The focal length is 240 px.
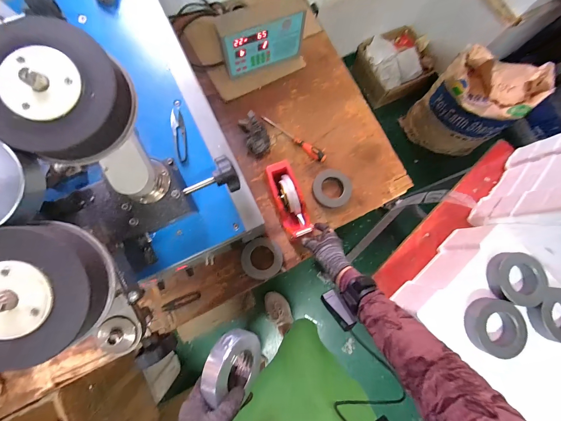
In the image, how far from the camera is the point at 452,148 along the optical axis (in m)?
1.221

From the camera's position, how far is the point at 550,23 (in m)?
1.113

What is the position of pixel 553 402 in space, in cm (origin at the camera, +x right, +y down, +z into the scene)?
(64.1, 45.1, 57.5)

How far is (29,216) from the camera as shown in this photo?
0.831ft

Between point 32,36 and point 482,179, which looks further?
point 482,179

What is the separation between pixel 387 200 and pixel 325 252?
31.8cm

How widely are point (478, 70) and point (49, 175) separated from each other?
132.4 cm

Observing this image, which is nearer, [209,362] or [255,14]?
[209,362]

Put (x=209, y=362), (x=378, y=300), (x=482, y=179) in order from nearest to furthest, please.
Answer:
(x=209, y=362) → (x=378, y=300) → (x=482, y=179)

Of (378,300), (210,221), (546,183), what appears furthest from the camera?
(546,183)

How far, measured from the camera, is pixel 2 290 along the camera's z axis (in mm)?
224

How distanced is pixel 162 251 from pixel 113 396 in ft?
1.959

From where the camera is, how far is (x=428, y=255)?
2.110 feet

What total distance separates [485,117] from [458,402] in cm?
113.9

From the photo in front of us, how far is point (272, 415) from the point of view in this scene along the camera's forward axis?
48.7cm

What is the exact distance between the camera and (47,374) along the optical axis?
1.903 ft

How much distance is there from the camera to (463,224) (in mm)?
656

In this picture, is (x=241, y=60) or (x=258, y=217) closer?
(x=258, y=217)

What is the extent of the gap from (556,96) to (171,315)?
7.007ft

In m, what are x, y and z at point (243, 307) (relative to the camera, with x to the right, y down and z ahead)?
(-0.184, 0.483, 1.224)

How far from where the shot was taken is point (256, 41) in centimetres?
63.3

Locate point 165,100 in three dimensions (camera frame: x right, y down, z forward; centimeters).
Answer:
(-21.9, -21.0, 46.7)

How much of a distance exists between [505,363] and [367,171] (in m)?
0.649
